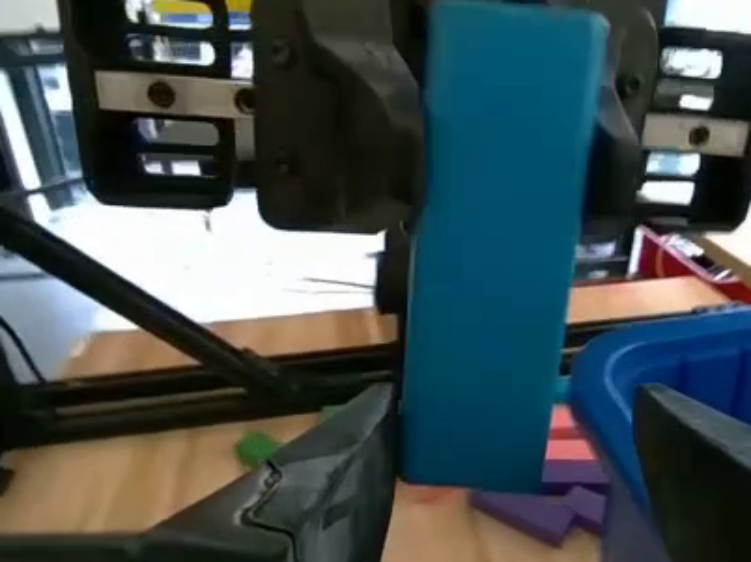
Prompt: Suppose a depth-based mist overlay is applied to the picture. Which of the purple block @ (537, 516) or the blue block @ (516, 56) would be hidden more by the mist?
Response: the purple block

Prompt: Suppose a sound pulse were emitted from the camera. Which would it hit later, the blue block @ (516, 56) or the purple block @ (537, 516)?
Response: the purple block

